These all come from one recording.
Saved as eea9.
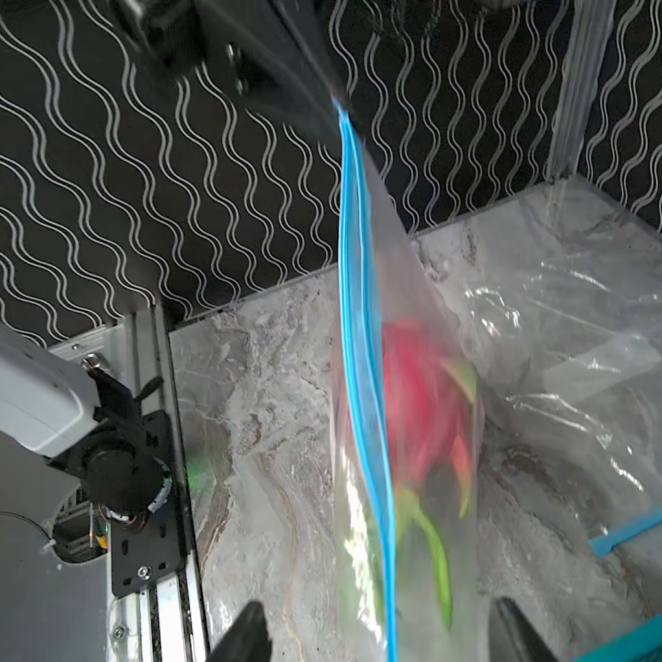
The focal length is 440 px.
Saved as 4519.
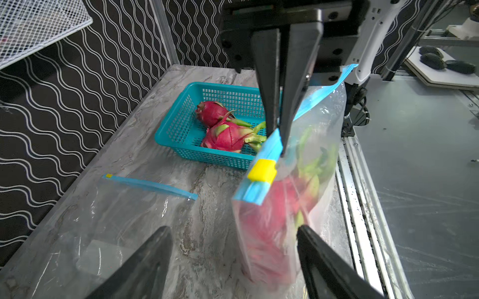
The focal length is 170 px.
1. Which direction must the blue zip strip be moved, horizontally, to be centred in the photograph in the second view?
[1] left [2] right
[2]
